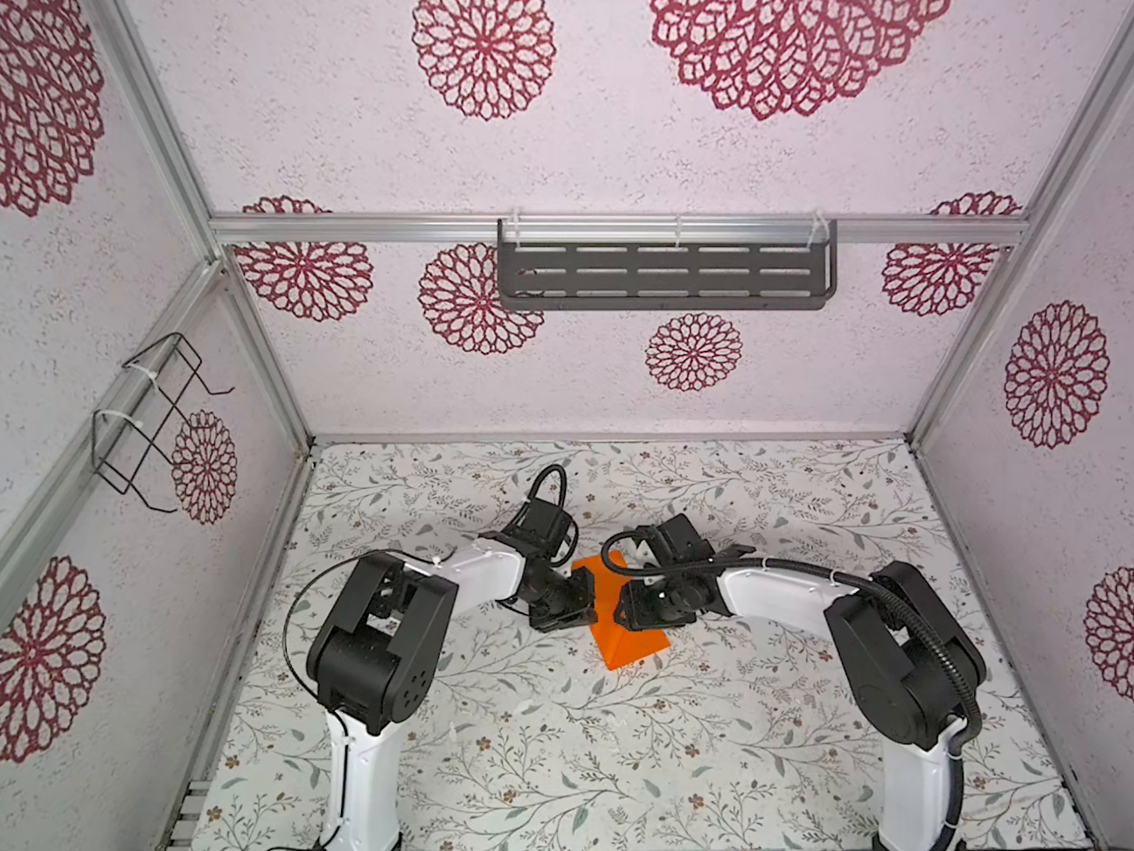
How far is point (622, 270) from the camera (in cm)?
95.6
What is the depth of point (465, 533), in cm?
109.8
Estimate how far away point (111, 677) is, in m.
0.776
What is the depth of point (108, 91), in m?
0.769
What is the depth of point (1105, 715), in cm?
85.2
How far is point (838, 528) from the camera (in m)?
1.113
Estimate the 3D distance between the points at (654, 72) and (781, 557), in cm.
72.0
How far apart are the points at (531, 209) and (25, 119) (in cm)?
56.5
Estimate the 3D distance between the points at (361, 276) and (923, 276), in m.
0.890
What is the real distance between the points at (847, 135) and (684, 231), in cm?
24.1
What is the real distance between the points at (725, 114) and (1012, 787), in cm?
95.0
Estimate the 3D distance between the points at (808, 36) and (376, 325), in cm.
74.1
